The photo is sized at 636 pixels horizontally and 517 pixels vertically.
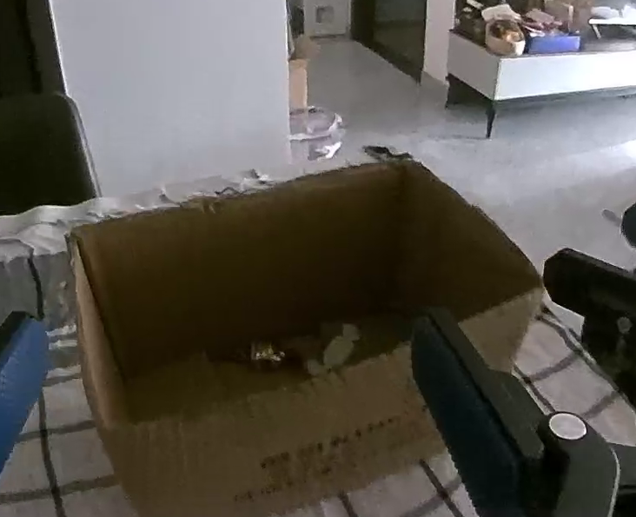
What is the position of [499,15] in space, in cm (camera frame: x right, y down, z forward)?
(82.8, -101.4, 206.9)

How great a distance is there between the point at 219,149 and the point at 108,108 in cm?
33.9

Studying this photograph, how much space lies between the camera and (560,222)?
5.991 feet

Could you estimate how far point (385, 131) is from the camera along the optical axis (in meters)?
2.318

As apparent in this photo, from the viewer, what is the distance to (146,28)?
3.842ft

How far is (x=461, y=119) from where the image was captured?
2.446m

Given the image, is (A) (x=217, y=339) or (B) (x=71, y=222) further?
(B) (x=71, y=222)

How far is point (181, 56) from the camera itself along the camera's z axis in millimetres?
1252

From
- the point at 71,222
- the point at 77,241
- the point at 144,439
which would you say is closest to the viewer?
the point at 144,439

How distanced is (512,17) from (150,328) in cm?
223.3

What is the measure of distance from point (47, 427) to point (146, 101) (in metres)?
1.110

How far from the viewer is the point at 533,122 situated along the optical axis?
245.6cm

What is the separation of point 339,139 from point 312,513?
158.9cm

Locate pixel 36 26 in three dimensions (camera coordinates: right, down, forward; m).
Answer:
(-0.665, -0.546, 1.061)

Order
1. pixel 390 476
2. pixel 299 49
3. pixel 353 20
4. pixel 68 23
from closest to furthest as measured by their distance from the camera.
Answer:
pixel 390 476
pixel 68 23
pixel 299 49
pixel 353 20

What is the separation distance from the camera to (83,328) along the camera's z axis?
0.770ft

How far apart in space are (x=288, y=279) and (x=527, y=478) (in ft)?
1.018

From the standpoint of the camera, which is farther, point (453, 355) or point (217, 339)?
point (217, 339)

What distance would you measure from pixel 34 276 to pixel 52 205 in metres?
0.162

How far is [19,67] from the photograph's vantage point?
119.2 cm

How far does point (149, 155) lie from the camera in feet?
4.548

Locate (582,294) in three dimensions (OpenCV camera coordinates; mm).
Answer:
(83, 14, 153)

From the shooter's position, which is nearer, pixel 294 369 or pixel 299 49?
pixel 294 369
